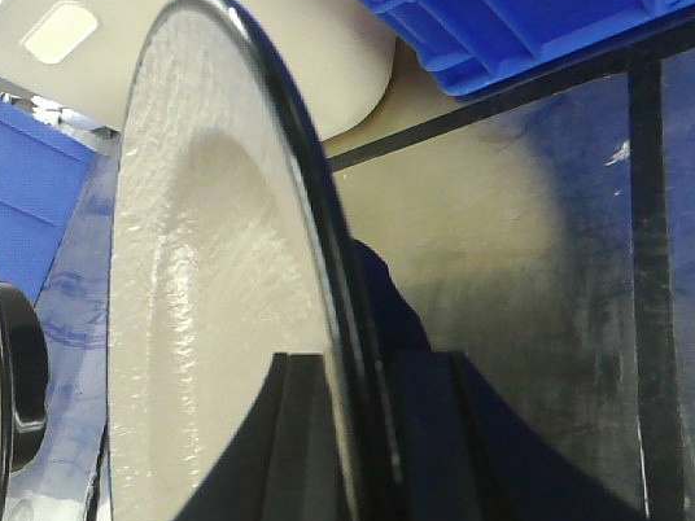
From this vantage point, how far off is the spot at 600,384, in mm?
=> 277
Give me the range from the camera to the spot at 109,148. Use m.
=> 0.898
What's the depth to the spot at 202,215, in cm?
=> 20.9
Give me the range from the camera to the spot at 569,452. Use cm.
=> 27.6
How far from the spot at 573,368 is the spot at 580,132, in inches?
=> 5.0
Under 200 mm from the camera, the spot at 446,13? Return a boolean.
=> false
